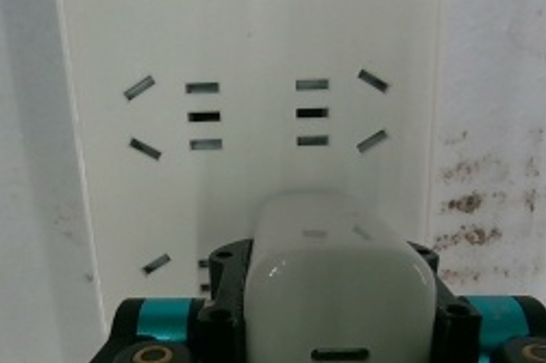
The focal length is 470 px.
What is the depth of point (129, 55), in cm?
10.6
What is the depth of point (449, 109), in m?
0.14
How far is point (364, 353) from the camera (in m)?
0.08
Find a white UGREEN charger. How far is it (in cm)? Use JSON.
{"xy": [338, 290], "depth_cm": 7.3}
